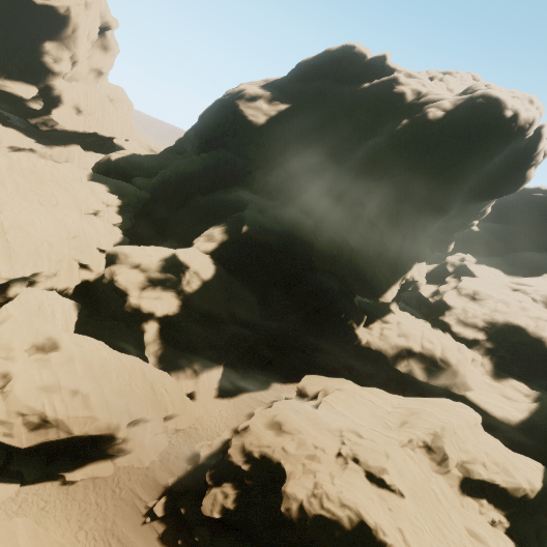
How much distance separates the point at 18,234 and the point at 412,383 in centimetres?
4097

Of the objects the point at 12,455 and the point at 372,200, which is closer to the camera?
the point at 12,455

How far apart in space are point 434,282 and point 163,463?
45.9 m

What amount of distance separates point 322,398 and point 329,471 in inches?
273

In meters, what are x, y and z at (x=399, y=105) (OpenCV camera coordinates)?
(15.71, -20.94, 41.96)

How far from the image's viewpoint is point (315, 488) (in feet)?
55.9

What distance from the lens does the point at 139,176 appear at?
50754 millimetres

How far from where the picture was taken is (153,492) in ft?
67.1

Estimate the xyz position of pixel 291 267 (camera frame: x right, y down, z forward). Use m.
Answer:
(2.04, -0.61, 36.93)

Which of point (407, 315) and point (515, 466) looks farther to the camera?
point (407, 315)

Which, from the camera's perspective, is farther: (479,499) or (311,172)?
(311,172)

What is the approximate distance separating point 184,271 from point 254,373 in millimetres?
12345

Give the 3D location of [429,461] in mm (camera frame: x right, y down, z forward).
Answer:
(9382, 11310, 19338)

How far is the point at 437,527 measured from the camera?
640 inches

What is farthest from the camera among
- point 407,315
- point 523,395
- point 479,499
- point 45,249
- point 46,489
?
point 407,315

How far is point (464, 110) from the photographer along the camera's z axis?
3630cm

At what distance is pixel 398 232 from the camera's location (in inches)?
1513

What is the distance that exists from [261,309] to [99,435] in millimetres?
16818

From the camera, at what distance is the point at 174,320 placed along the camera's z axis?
28091 millimetres

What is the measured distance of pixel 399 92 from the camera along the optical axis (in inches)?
1670

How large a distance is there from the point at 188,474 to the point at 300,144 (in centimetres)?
3891

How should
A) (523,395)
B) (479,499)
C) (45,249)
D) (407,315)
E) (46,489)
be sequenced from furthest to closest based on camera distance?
(407,315) → (523,395) → (45,249) → (46,489) → (479,499)

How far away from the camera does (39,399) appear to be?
2104 centimetres
